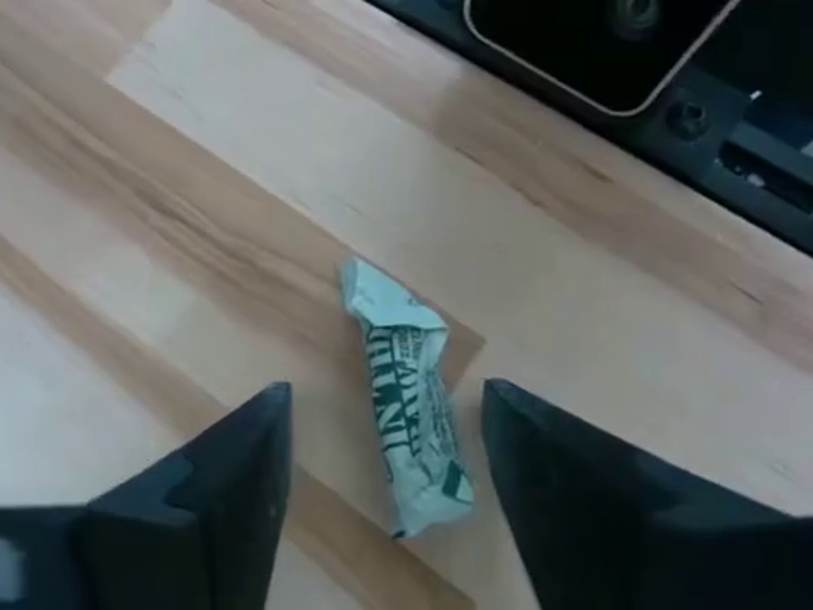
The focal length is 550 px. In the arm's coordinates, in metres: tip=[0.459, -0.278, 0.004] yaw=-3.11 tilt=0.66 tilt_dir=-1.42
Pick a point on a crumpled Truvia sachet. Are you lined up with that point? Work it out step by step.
Crumpled Truvia sachet: pixel (409, 421)
Going straight down, the gripper lands at: (393, 406)
Error right in the picture ≈ 0.003 m
Error up in the picture ≈ -0.004 m
Picture right, in the arm's axes = (cos(yaw), sin(yaw)) = (cos(-3.11), sin(-3.11)) = (-1.000, -0.032)
Picture up, in the arm's axes = (-sin(yaw), cos(yaw)) = (0.032, -1.000)
Move = error right · picture right + error up · picture up = 0.003 · (-1.000, -0.032) + (-0.004) · (0.032, -1.000) = (-0.003, 0.004) m
Target = tip + move = (0.459, -0.278) + (-0.003, 0.004) = (0.456, -0.274) m
Length of the move = √((-0.003)² + 0.004²) = 0.005 m
Lined up (within 0.02 m)? 0.005 < 0.02, so yes
